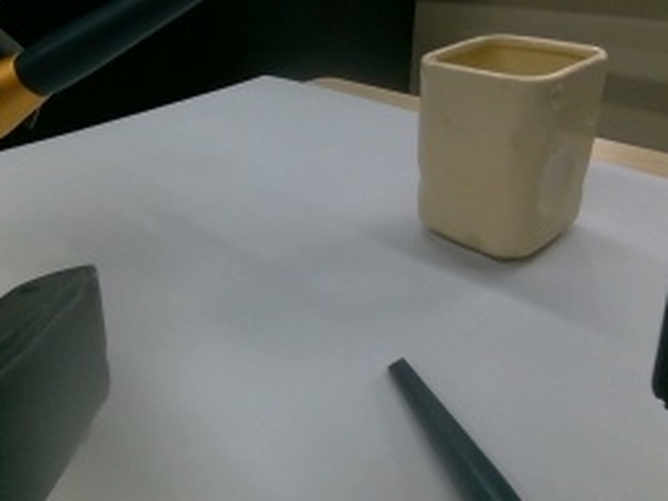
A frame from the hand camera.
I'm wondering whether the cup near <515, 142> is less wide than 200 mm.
Yes.
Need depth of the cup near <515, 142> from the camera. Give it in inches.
11.3
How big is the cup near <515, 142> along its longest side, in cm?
13.5
